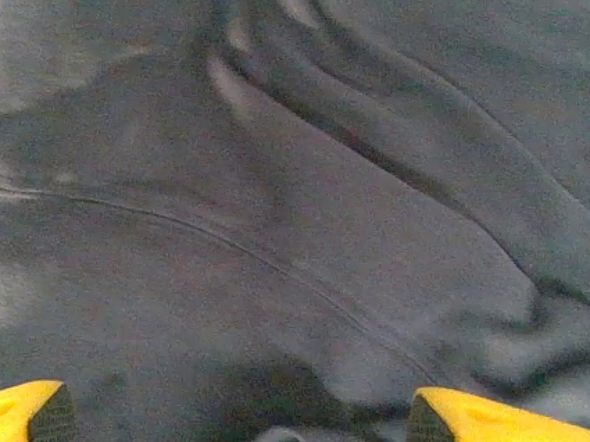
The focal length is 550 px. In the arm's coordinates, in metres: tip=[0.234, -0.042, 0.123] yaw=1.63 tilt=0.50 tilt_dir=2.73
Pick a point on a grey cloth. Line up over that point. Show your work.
Grey cloth: at (329, 153)
Going straight down, the gripper lands at: (166, 299)
Error right in the image ≈ 0.064 m
Error up in the image ≈ 0.056 m
Image right, in the arm's axes = (cos(yaw), sin(yaw)) = (cos(1.63), sin(1.63)) = (-0.059, 0.998)
Image up, in the arm's axes = (-sin(yaw), cos(yaw)) = (-0.998, -0.059)
Move = error right · image right + error up · image up = 0.064 · (-0.059, 0.998) + 0.056 · (-0.998, -0.059) = (-0.060, 0.061) m
Target = tip + move = (0.234, -0.042) + (-0.060, 0.061) = (0.174, 0.019) m
Distance to move = √((-0.060)² + 0.061²) = 0.086 m
Lined up already (within 0.02 m)? 0.086 ≥ 0.02, so no
